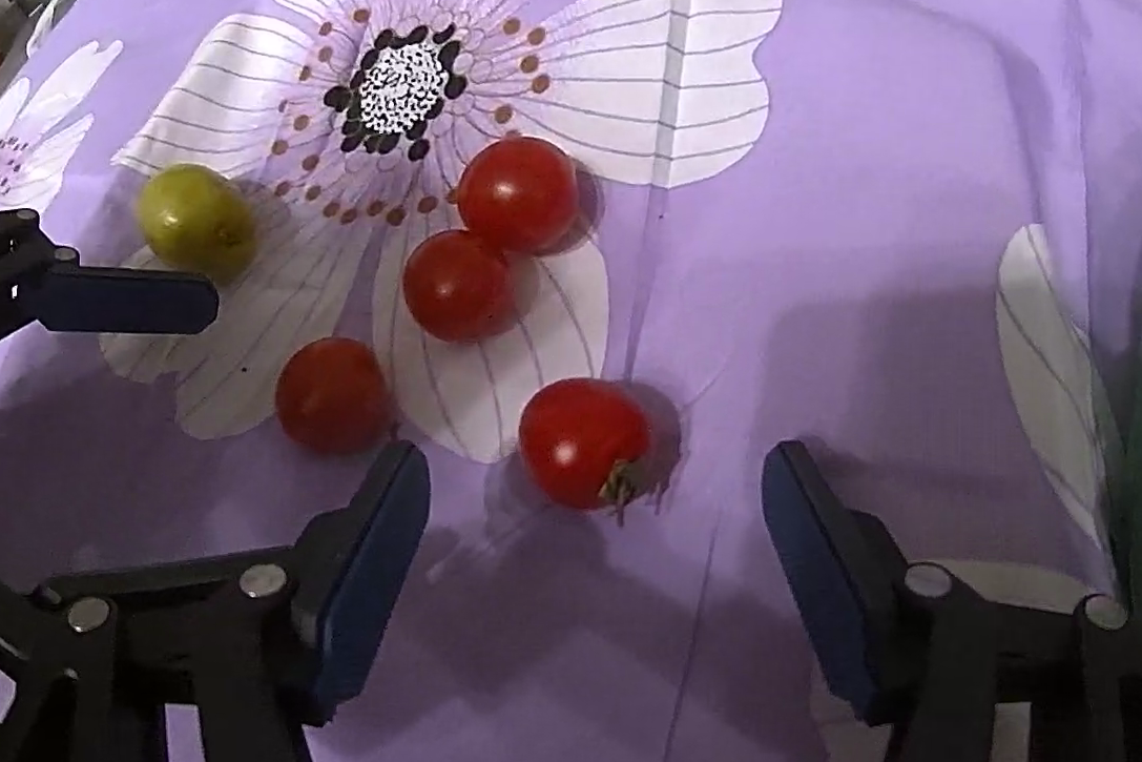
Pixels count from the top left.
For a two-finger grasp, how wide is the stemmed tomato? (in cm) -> 2.9 cm.
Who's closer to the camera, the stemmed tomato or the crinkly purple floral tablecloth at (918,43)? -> The stemmed tomato.
